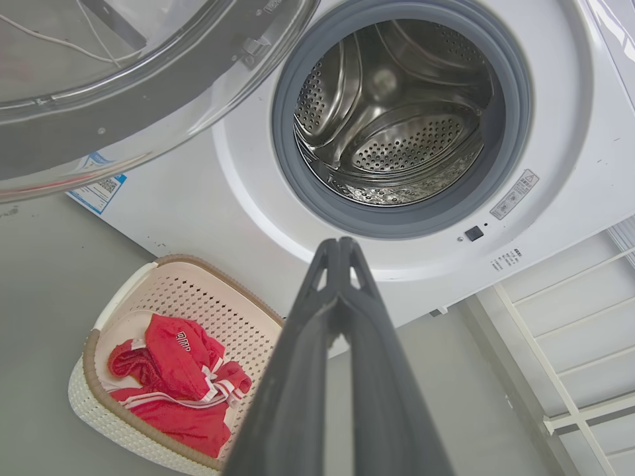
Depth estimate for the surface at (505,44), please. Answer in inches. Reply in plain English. Measured from the camera, the surface at (505,44) is 13.5 inches away.
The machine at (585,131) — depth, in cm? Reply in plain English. From the viewpoint of this photo, the machine at (585,131) is 37.2 centimeters away.
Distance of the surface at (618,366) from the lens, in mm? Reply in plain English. In this image, the depth of the surface at (618,366) is roughly 1190 millimeters.
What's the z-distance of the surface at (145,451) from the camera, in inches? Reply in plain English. The distance between the lens and the surface at (145,451) is 16.5 inches.
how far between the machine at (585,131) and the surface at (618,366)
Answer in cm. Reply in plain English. The vector from the machine at (585,131) to the surface at (618,366) has a length of 136.3 centimeters.
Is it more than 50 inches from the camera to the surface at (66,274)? No.
